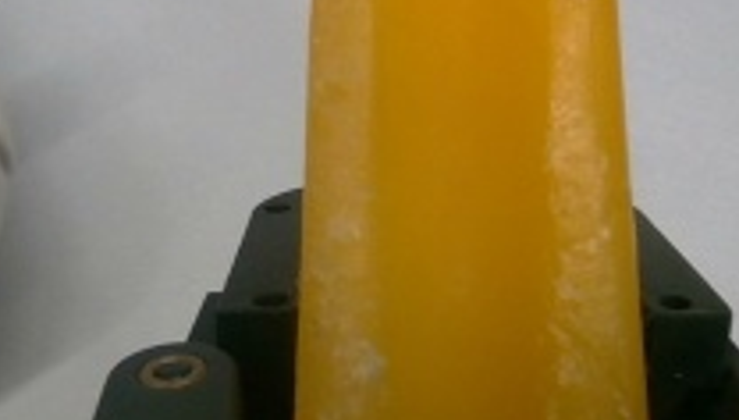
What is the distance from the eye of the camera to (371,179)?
3.06 inches

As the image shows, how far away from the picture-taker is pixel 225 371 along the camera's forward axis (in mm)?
78

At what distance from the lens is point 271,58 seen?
0.684 ft

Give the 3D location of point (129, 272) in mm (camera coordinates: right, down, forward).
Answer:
(-57, 15, 184)

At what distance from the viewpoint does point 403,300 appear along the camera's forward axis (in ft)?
0.242

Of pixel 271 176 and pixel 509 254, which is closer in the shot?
pixel 509 254

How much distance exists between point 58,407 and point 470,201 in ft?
0.432

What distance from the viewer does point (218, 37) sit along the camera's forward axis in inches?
8.19

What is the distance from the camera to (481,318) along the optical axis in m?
0.072

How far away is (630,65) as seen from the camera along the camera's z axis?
228 mm

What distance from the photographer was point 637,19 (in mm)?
234

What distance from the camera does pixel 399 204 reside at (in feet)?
0.251

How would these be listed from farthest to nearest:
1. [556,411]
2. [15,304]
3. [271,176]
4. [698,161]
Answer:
[698,161], [271,176], [15,304], [556,411]

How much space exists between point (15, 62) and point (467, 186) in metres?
0.159

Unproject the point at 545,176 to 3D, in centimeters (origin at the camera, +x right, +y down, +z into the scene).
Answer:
(1.8, -0.3, 7.7)

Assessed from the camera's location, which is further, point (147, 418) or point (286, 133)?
point (286, 133)

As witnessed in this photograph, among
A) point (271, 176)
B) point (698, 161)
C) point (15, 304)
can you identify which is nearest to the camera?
point (15, 304)

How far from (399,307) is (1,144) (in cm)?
10.0

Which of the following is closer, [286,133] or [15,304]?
[15,304]

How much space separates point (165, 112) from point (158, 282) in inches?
1.75

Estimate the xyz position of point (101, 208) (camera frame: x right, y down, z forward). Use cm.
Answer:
(-6.4, 0.0, 18.8)

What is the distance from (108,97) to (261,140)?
1.54 inches

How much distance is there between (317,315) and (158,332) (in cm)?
11.5
